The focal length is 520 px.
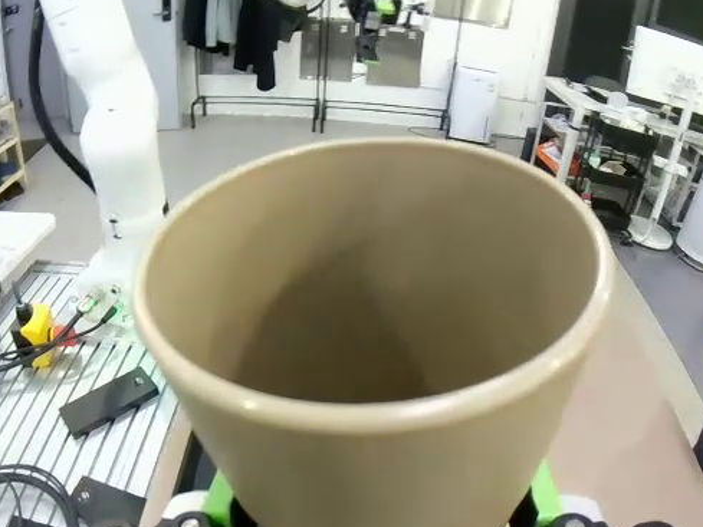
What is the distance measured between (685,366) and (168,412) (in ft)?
7.129

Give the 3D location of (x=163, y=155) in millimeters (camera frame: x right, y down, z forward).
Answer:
(-1350, -793, 3497)

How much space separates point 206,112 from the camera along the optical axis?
13.985ft

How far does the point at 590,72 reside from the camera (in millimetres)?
3979

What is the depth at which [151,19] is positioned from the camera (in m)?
3.461

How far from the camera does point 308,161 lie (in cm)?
11.3

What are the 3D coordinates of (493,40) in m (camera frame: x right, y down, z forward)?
(1.156, -1.854, 3.873)

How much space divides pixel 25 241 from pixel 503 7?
155.41 inches

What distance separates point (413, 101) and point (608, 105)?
6.121 ft

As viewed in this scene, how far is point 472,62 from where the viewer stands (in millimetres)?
3972

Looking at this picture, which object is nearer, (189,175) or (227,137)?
(189,175)

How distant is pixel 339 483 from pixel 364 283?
0.234ft

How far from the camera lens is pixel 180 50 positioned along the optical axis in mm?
3675

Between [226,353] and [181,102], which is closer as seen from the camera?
[226,353]

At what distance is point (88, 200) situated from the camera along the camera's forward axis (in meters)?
2.897

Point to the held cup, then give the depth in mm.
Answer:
[371, 365], 146 mm

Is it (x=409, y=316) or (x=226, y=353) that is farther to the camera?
(x=409, y=316)

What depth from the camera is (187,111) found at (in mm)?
4057
